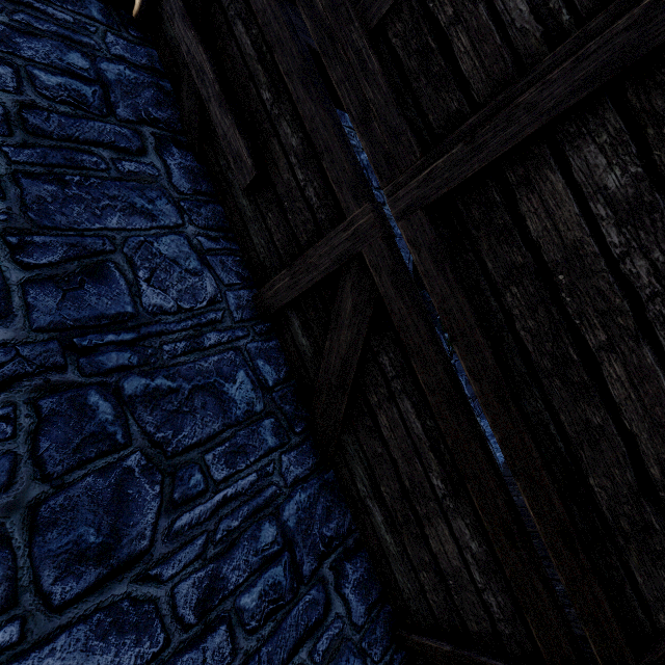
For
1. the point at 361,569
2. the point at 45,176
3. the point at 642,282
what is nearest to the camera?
the point at 642,282

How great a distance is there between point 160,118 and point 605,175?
3181 mm

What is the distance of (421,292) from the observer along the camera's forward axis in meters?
7.29

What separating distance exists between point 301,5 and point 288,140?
694 mm

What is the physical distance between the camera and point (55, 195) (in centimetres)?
206

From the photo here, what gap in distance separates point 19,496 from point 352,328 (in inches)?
74.4

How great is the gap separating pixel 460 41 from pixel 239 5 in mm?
1762

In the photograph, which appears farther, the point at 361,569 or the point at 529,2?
the point at 361,569

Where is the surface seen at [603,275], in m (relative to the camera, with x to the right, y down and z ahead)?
(1.14, -0.24, 1.40)

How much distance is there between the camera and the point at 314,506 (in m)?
2.54

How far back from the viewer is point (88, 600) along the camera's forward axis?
1563mm

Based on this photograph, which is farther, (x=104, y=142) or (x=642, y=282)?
(x=104, y=142)

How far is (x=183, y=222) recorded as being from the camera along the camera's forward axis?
8.59 ft

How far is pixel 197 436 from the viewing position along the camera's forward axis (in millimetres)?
2143

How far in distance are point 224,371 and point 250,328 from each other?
1.44 feet

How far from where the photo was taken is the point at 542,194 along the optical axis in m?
1.47

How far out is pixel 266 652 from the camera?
78.2 inches

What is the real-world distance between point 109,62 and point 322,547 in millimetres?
4137

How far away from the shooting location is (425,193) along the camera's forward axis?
1.71m

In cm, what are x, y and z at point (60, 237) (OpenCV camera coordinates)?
(-164, -57, 201)

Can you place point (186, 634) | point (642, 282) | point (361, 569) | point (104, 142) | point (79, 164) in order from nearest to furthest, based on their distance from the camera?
point (642, 282), point (186, 634), point (79, 164), point (104, 142), point (361, 569)

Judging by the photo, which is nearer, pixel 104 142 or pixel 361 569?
pixel 104 142

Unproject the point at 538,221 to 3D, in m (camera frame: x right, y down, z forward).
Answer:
(0.93, -0.50, 1.50)
